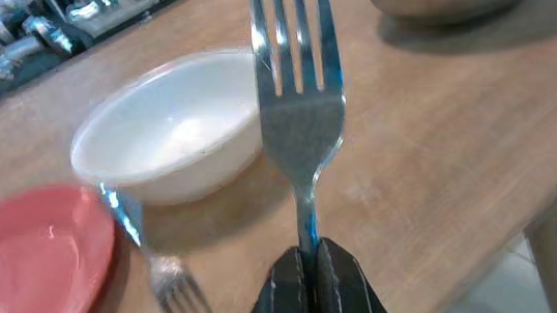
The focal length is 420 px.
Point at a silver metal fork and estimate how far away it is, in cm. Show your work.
Location: (302, 120)
Edges: (260, 112), (343, 103)
Apparent size = sqrt((343 - 260)**2 + (112 - 103)**2) = 83 px
True size ~ 2.3 cm
Depth = focal length * true size / apparent size = 420 * 2.3 / 83 = 11.6 cm
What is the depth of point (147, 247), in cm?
24.6
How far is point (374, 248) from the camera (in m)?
0.195
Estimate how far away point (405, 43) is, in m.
0.319
